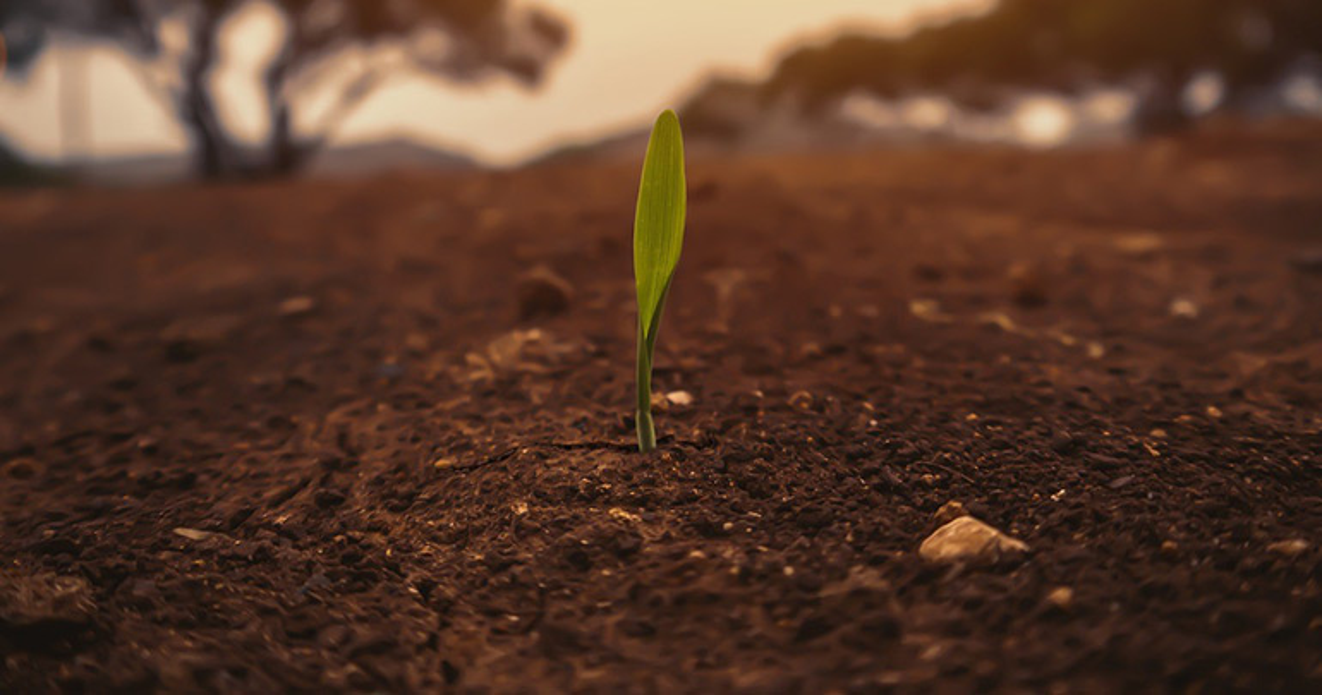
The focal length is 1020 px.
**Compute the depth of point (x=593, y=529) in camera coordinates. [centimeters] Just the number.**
22.9

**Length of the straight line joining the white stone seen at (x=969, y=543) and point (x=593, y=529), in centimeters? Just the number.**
8.1

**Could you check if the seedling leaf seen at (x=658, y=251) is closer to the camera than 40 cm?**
yes

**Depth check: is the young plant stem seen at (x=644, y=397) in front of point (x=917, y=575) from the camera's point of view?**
no

